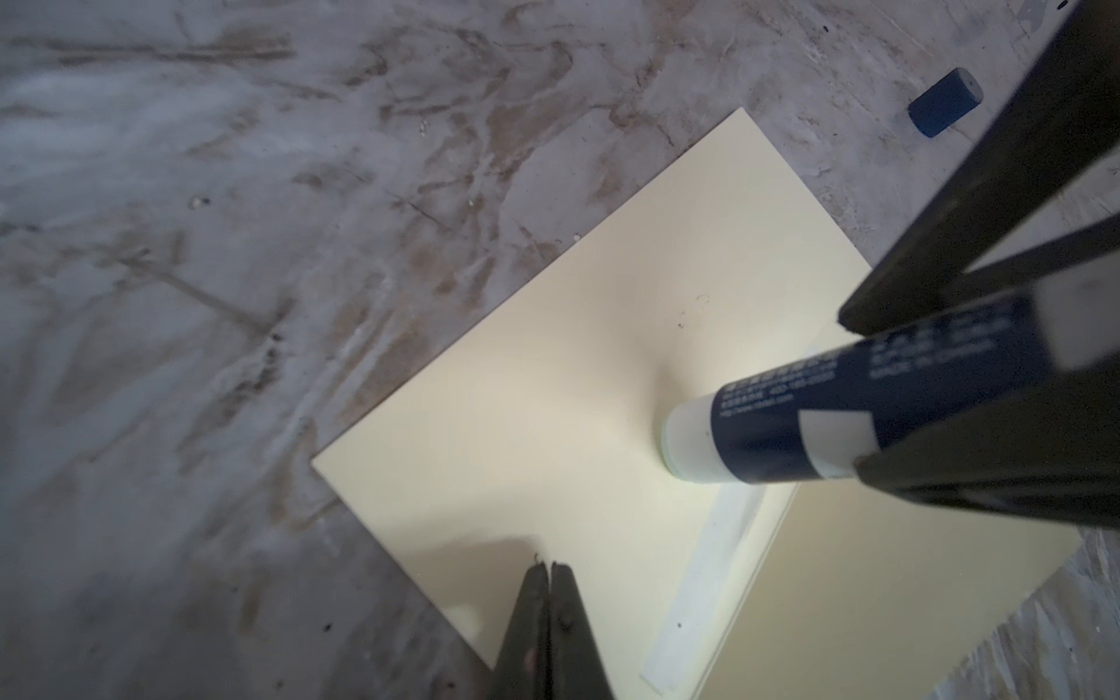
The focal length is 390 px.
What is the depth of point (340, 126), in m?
0.12
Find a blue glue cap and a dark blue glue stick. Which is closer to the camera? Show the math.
Blue glue cap: at (945, 102), depth ≈ 23.9 cm
Dark blue glue stick: at (788, 412), depth ≈ 8.2 cm
Compare the depths: 8.2 < 23.9
Closer to the camera: dark blue glue stick
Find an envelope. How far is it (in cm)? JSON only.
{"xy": [515, 394], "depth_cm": 11.1}
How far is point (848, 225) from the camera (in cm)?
19.3
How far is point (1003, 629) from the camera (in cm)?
15.5
